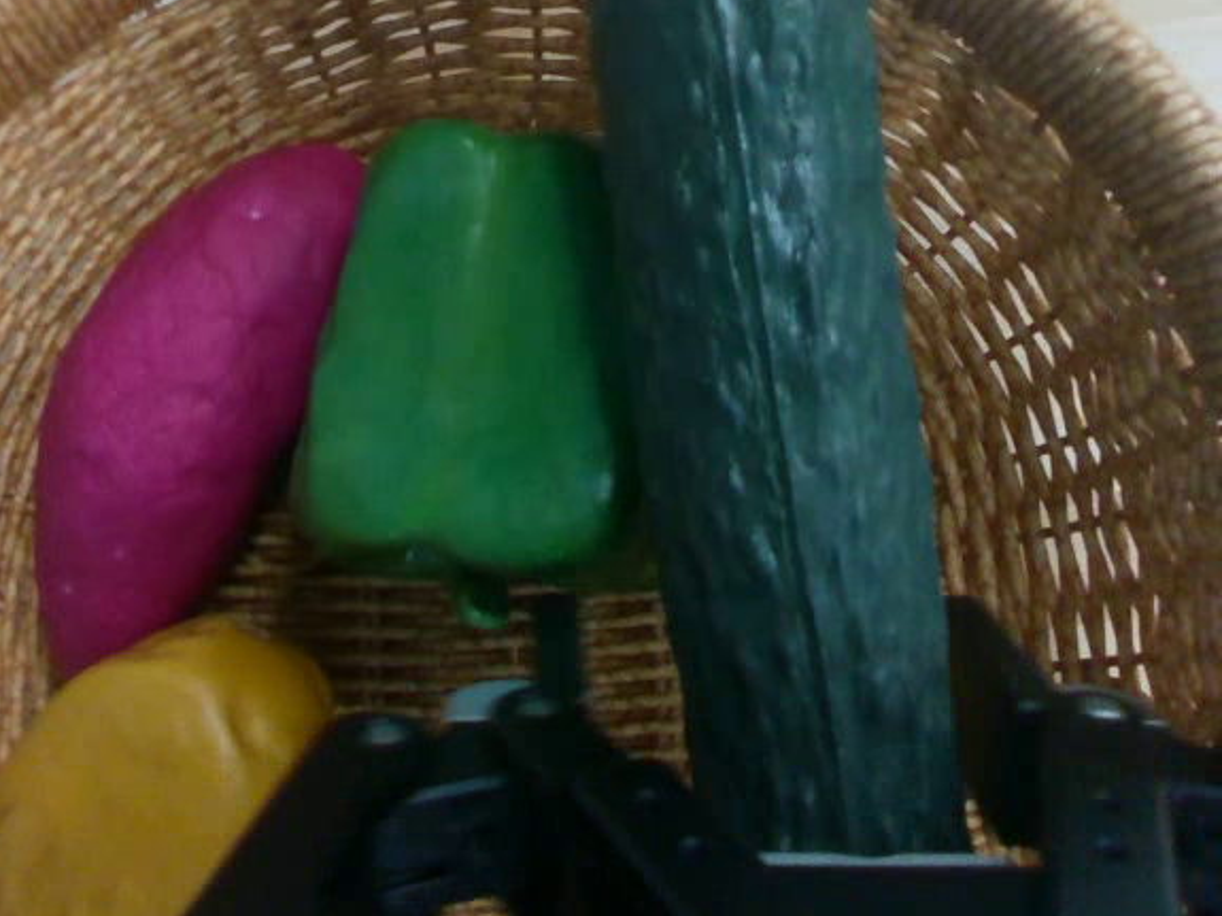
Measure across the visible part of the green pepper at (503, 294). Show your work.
Real size ≈ 7.5 cm
Opposite edges: (442, 575), (538, 135)
Size in the image = √((538 - 442)² + (575 - 135)²) = 450 px
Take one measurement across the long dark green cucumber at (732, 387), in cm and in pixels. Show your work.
Real size ≈ 3.8 cm
Opposite edges: (633, 400), (912, 366)
Size in the image = √((912 - 633)² + (400 - 366)²) = 281 px
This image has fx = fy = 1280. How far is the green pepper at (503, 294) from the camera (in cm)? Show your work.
Distance = focal length × real size / size in the image = 1280 × 7.5 / 450 = 21.3 cm
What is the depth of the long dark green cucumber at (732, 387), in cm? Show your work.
Distance = focal length × real size / size in the image = 1280 × 3.8 / 281 = 17.3 cm
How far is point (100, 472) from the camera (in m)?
0.240
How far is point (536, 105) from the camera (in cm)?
26.6
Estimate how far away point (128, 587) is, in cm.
24.1
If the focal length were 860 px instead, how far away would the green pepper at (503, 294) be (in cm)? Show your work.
Distance = focal length × real size / size in the image = 860 × 7.5 / 450 = 14.3 cm
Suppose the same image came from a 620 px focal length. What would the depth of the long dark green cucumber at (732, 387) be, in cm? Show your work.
Distance = focal length × real size / size in the image = 620 × 3.8 / 281 = 8.4 cm
